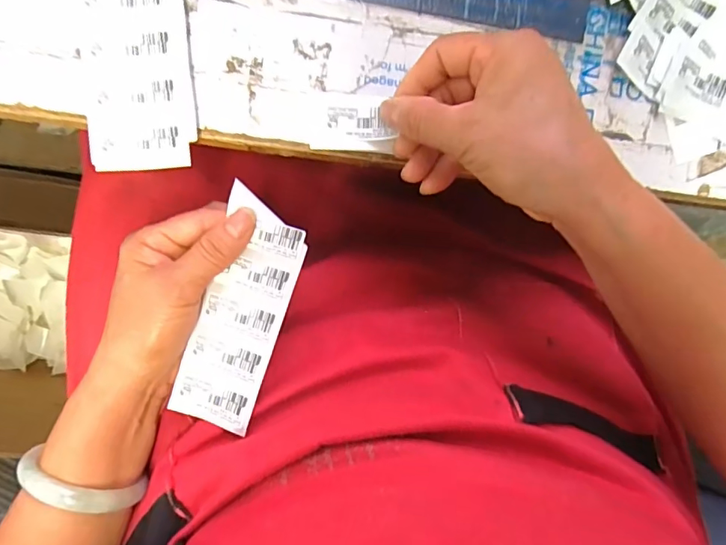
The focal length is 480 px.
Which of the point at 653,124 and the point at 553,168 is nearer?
the point at 553,168

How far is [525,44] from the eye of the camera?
0.229 m

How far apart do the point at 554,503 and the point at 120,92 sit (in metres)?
0.306

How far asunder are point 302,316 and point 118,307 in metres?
0.118

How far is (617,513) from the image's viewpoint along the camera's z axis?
228mm

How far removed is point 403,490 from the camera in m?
0.223

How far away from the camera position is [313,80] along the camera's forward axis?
28.8cm

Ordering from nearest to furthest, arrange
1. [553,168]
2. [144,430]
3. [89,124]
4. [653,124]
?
1. [553,168]
2. [89,124]
3. [144,430]
4. [653,124]

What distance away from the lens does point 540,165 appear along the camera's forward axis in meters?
0.218

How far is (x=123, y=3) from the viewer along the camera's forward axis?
0.262 meters

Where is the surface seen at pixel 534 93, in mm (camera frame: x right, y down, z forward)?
(78, -82, 220)

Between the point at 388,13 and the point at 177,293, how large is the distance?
0.208 meters

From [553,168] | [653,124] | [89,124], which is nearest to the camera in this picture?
[553,168]

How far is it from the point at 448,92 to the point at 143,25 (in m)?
0.173

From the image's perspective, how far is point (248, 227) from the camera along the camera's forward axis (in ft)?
0.909

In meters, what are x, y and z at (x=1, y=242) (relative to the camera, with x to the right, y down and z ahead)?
(-0.673, -0.055, 0.891)

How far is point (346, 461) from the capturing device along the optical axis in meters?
0.243

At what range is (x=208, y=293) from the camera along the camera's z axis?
0.287 metres

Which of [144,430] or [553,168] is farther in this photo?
[144,430]

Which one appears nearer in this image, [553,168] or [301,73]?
[553,168]

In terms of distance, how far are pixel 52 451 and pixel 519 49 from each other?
0.323 meters

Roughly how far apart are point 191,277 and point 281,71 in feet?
0.433

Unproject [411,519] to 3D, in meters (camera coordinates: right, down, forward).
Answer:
(0.021, 0.109, 0.211)
